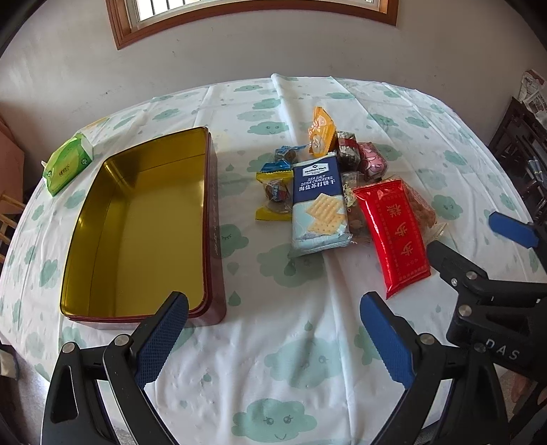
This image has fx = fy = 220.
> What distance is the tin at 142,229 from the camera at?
Around 0.232 m
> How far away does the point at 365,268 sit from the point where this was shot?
Around 0.195 m
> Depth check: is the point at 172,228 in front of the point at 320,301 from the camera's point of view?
No
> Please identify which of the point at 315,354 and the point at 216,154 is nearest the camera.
The point at 315,354
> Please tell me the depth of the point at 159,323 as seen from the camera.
Around 0.078 m
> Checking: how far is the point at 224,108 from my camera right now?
Around 0.391 m
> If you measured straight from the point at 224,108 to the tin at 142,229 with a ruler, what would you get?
Around 0.293 m
